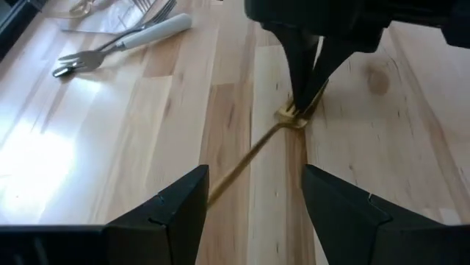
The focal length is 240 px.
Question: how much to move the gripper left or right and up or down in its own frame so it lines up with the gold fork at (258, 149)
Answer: Right 8 mm / down 23 mm.

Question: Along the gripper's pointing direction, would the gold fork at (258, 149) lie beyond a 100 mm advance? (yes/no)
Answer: No.

